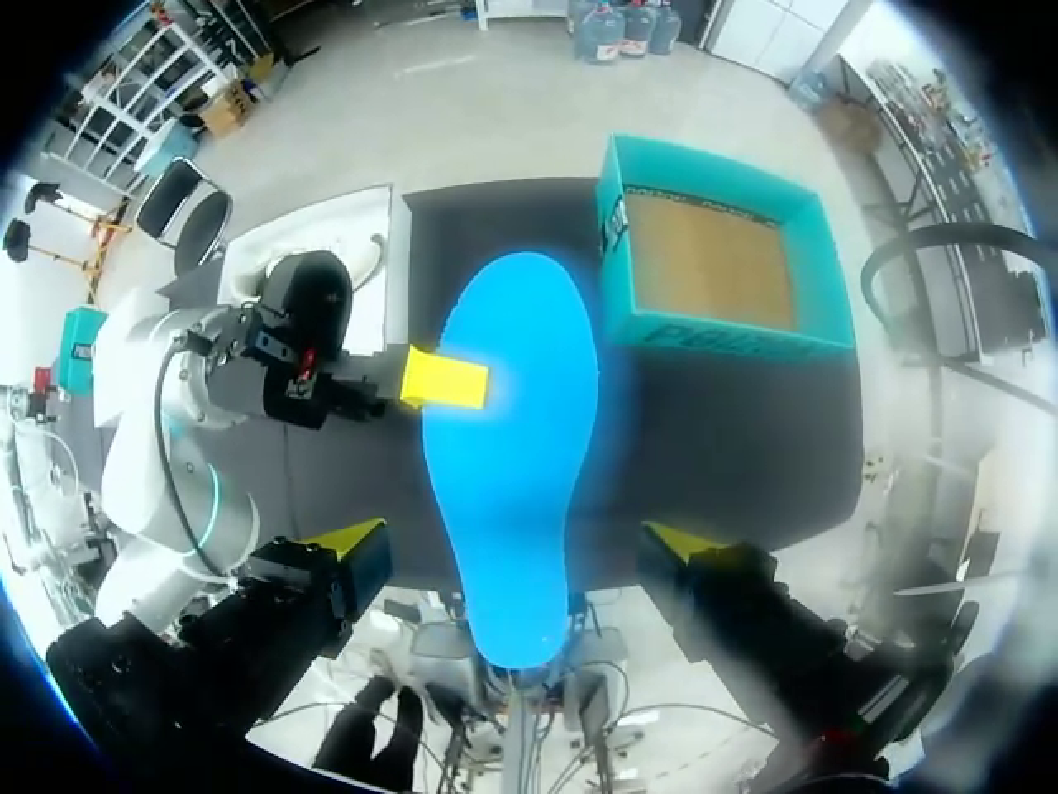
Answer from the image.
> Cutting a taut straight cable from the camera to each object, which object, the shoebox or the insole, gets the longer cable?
the shoebox
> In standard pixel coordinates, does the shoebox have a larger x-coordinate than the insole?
yes
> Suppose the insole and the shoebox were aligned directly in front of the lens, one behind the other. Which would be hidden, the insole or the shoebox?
the shoebox
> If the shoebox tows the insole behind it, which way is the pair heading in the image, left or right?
right
